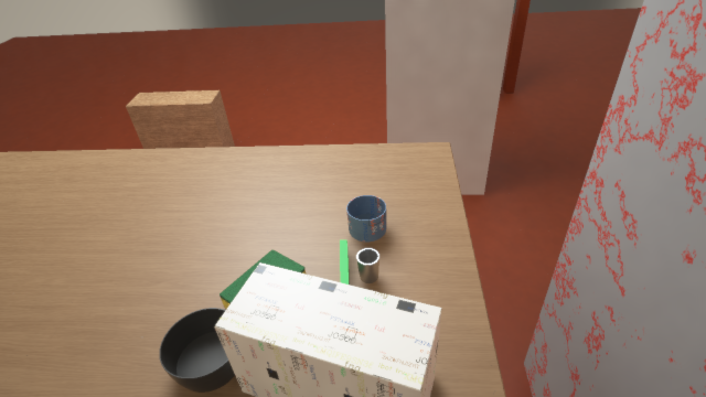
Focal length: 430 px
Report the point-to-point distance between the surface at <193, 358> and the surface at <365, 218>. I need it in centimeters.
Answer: 36
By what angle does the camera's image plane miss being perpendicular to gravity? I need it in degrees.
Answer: 52
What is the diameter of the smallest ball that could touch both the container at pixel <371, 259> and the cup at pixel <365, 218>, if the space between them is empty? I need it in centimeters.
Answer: 6
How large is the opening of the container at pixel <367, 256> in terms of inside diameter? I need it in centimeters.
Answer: 3
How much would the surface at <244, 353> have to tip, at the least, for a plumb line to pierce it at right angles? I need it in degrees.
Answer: 90
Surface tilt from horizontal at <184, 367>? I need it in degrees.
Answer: 0
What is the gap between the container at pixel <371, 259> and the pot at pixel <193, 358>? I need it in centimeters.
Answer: 19
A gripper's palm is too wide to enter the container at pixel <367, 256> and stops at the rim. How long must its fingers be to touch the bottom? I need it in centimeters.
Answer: 4
